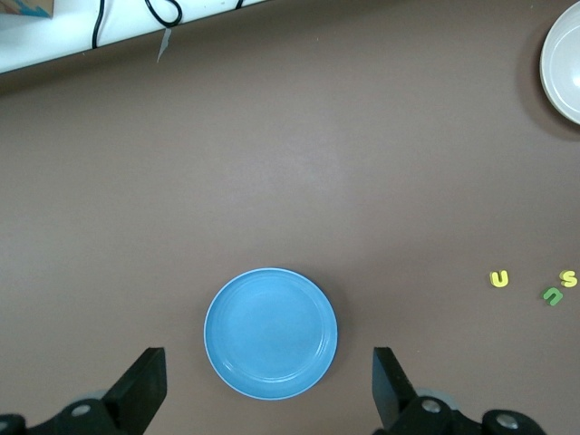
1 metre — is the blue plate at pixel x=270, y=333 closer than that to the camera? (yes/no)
yes
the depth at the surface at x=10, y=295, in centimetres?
I'd say 54.7 centimetres.
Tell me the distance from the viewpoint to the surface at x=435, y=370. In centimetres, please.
Depth: 54.1 centimetres.
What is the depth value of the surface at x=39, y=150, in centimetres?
Depth: 54.3 centimetres.
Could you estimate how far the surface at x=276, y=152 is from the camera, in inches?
About 21.2 inches from the camera.
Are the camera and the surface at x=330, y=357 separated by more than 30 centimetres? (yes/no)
yes
